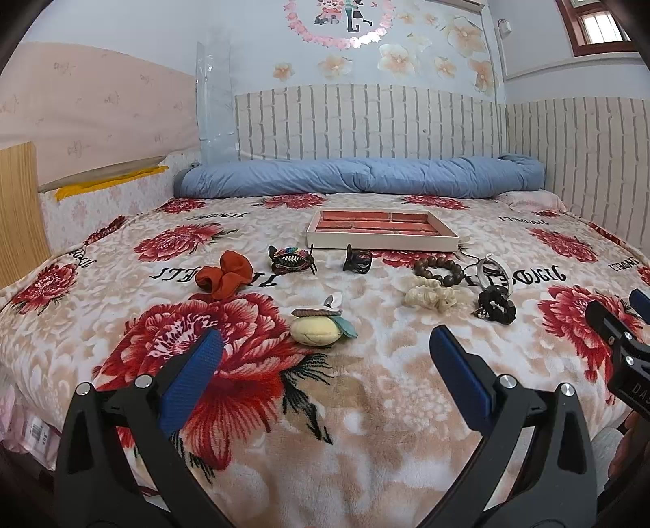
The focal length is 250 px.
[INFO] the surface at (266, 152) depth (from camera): 146.1 cm.
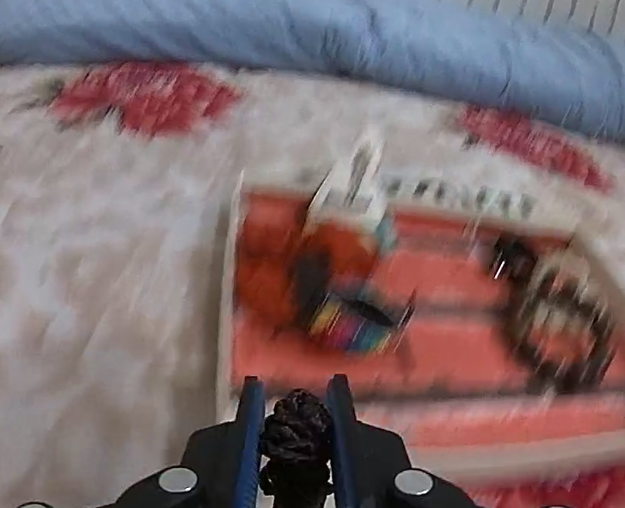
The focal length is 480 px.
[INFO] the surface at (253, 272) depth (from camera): 28.8 cm.
